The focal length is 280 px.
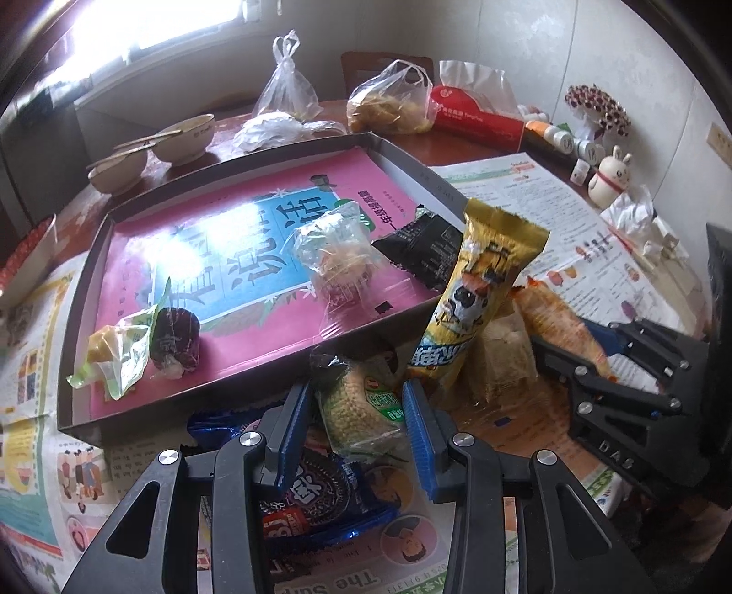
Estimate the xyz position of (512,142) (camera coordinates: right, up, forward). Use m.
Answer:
(0.262, 0.294, 0.370)

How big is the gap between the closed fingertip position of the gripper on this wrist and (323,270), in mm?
61

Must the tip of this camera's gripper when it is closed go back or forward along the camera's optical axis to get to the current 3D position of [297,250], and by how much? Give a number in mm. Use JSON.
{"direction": "forward", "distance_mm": 20}

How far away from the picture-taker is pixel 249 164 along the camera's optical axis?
245mm

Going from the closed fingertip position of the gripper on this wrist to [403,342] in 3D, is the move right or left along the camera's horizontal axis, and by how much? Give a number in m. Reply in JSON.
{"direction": "right", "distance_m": 0.025}

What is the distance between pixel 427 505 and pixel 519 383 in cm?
7.6

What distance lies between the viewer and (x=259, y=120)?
29.2 cm

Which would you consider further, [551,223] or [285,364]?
[551,223]

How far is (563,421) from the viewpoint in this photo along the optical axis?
5.25 inches

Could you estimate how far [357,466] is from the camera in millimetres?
106

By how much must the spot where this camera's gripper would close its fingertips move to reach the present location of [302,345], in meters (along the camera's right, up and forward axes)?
(-0.031, 0.017, 0.020)

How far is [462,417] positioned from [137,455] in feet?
0.625

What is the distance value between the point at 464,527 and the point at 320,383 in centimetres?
8.1

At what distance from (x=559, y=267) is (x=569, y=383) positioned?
146mm

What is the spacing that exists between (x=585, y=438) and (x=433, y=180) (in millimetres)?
219

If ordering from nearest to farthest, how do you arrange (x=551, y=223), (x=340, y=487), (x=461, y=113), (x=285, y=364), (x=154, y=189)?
(x=340, y=487), (x=285, y=364), (x=154, y=189), (x=551, y=223), (x=461, y=113)

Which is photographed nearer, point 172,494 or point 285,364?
point 172,494

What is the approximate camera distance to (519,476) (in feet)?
0.199

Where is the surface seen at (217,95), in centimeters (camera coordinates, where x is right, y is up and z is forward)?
(-59.8, 91.4, 80.8)

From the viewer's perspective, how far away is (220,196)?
0.237 m

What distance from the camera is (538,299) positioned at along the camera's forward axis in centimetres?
16.0

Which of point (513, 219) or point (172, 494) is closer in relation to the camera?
point (172, 494)

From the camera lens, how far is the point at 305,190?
0.242 metres

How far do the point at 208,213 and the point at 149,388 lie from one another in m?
0.168

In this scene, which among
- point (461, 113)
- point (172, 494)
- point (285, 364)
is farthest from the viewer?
point (461, 113)

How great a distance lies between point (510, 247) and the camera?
0.107 m

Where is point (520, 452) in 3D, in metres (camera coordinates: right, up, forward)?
(0.089, -0.078, 0.125)
